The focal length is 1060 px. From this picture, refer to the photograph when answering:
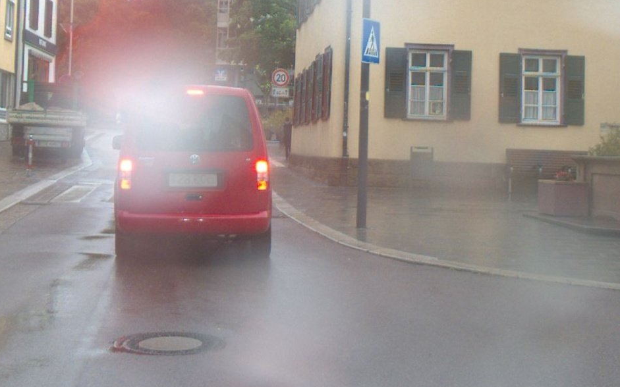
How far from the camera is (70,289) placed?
9573 millimetres

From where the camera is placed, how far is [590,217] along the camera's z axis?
16826 mm

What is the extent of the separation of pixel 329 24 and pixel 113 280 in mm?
16892

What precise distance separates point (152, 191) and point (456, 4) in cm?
1506

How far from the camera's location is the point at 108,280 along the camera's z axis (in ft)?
35.9

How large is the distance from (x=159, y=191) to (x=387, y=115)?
14044 mm

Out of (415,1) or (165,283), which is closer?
(165,283)

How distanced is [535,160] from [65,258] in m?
15.6

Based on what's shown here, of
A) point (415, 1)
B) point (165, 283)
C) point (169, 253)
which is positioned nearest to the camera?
point (165, 283)

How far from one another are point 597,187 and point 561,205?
26.3 inches

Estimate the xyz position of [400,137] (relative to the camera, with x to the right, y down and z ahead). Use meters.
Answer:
(2.09, -1.22, 24.49)

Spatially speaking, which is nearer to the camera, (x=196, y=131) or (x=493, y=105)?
(x=196, y=131)

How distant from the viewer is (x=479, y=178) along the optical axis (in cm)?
2463

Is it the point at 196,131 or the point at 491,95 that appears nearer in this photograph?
the point at 196,131

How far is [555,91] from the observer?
24917mm

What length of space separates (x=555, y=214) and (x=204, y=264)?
25.5ft

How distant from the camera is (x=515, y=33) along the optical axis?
24.7m

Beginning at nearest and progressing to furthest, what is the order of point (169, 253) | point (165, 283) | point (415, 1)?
point (165, 283) < point (169, 253) < point (415, 1)

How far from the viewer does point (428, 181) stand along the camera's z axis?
962 inches

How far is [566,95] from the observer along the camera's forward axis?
81.5 ft

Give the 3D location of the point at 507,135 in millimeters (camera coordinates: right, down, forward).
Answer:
(4569, -1292, 24724)

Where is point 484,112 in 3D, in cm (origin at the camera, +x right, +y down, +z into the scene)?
(403, -178, 2468)

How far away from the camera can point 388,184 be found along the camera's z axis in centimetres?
2443
